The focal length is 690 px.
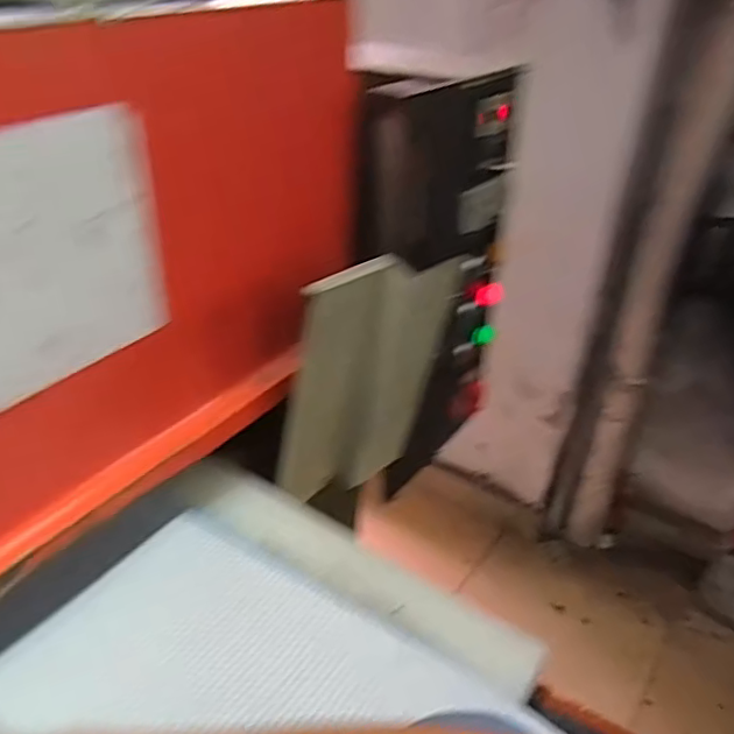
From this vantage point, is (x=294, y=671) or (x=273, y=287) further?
(x=273, y=287)

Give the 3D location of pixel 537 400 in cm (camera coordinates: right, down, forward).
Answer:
(45.2, 8.8, 182.5)

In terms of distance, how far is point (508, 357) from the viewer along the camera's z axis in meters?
1.79

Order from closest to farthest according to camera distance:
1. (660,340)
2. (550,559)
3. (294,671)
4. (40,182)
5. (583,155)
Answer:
(40,182)
(294,671)
(583,155)
(660,340)
(550,559)

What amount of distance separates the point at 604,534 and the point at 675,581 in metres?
0.24

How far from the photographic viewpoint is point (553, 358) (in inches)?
68.64

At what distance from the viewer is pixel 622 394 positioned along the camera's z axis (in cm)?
176.9

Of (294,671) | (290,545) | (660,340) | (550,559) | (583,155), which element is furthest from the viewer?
(550,559)

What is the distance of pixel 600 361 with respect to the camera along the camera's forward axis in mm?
1725

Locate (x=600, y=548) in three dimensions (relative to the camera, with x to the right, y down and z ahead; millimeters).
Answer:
(709, 550, 2090)

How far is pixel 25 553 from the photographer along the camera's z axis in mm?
489

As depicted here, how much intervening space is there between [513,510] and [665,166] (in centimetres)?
103.0

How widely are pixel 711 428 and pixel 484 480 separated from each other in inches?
24.34

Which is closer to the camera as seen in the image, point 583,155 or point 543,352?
point 583,155

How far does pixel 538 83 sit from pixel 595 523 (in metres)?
1.27

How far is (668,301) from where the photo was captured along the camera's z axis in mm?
1597

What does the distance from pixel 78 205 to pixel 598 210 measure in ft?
4.17

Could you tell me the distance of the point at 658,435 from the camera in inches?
73.28

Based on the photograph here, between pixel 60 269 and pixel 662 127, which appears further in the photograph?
pixel 662 127

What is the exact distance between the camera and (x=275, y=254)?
2.211 ft

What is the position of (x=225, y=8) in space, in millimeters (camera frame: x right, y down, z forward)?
(-115, -290, 558)

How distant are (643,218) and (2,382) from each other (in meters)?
1.39

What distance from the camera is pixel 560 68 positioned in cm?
133.6
